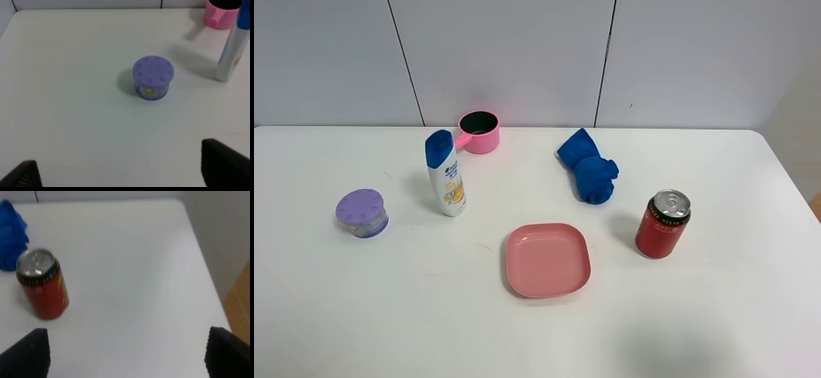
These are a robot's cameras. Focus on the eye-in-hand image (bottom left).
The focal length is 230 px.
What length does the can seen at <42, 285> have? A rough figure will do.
12 cm

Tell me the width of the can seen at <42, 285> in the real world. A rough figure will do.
6 cm

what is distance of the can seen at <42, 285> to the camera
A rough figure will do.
34 cm

